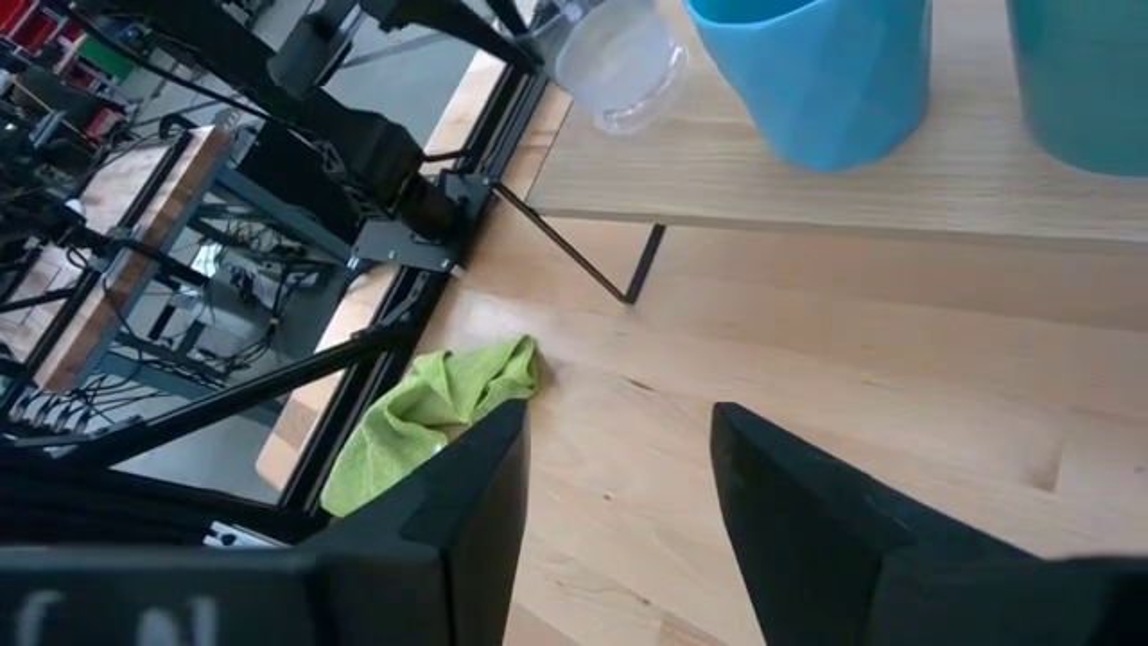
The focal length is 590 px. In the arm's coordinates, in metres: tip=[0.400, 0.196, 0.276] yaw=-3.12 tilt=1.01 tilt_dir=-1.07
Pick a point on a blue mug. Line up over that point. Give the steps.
Blue mug: pixel (822, 60)
Where the gripper would land: (905, 556)
Offset right in the picture ≈ 0.042 m (measured parallel to the ground, though from here the point appears left of the landing spot)
Offset up in the picture ≈ 0.151 m
Picture right, in the arm's axes = (cos(yaw), sin(yaw)) = (cos(-3.12), sin(-3.12)) = (-1.000, -0.022)
Picture up, in the arm's axes = (-sin(yaw), cos(yaw)) = (0.022, -1.000)
Move = offset right × picture right + offset up × picture up = 0.042 × (-1.000, -0.022) + 0.151 × (0.022, -1.000) = (-0.039, -0.152) m
Goal = tip + move = (0.400, 0.196) + (-0.039, -0.152) = (0.361, 0.044) m
Distance to move = √((-0.039)² + (-0.152)²) = 0.157 m
Lined up before the move (within 0.02 m)? 0.157 ≥ 0.02, so no
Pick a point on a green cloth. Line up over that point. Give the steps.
Green cloth: pixel (456, 386)
Where the gripper would land: (905, 556)
Offset right in the picture ≈ -0.323 m
Offset up in the picture ≈ 0.158 m
Picture right, in the arm's axes = (cos(yaw), sin(yaw)) = (cos(-3.12), sin(-3.12)) = (-1.000, -0.022)
Picture up, in the arm's axes = (-sin(yaw), cos(yaw)) = (0.022, -1.000)
Move = offset right × picture right + offset up × picture up = -0.323 × (-1.000, -0.022) + 0.158 × (0.022, -1.000) = (0.326, -0.151) m
Goal = tip + move = (0.400, 0.196) + (0.326, -0.151) = (0.726, 0.045) m
Distance to move = √(0.326² + (-0.151)²) = 0.359 m
Lined up before the move (within 0.02 m)? 0.359 ≥ 0.02, so no
